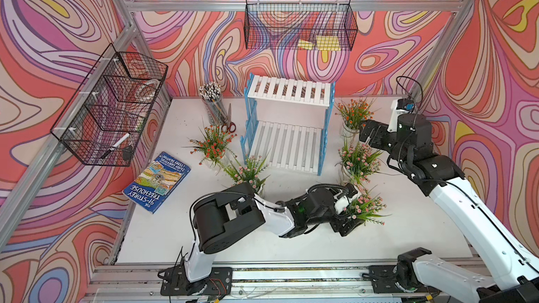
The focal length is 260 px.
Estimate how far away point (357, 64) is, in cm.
114.8
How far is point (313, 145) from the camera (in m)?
1.035
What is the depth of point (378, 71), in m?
1.173
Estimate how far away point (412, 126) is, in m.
0.548
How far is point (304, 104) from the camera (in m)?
0.836
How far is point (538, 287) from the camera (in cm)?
42.0
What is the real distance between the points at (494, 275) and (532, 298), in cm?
5.5
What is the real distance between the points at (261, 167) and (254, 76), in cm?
31.8
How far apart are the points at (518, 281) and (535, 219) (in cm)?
41.9
